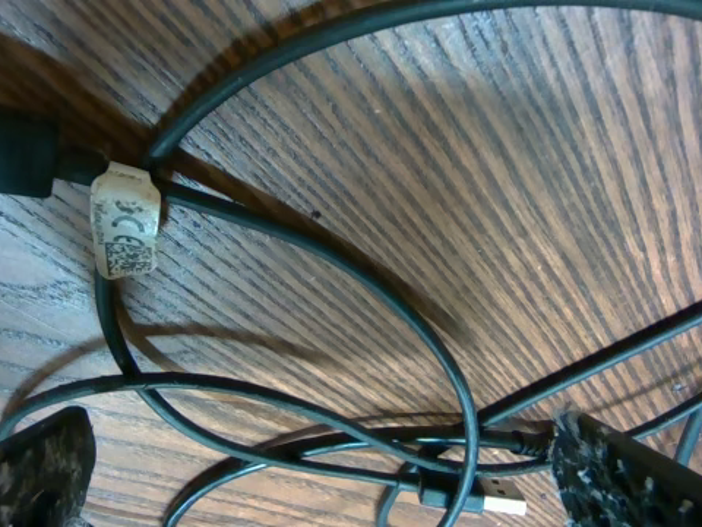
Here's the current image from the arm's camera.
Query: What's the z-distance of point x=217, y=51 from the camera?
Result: 6.9 cm.
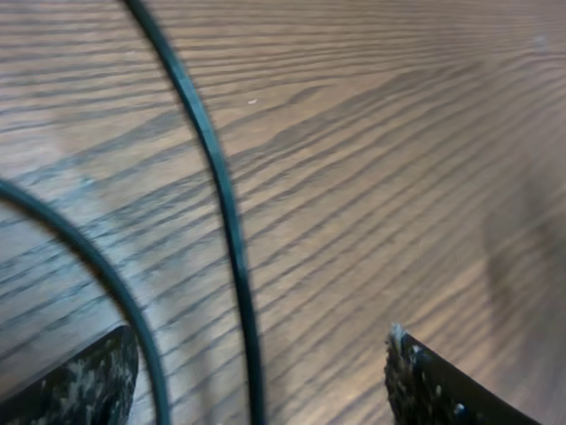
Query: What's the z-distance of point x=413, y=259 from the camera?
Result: 19.2 cm.
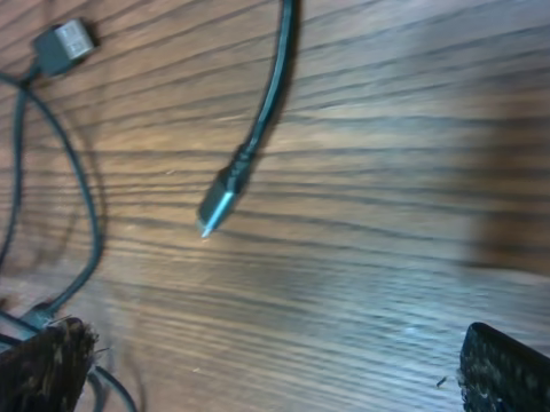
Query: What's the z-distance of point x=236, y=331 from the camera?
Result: 16.3 cm.
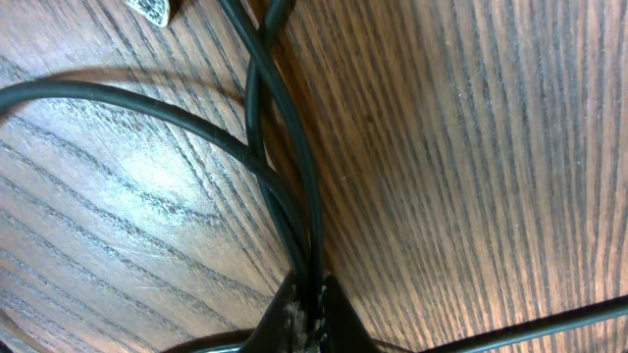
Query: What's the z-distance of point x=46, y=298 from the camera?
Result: 9.5 cm.
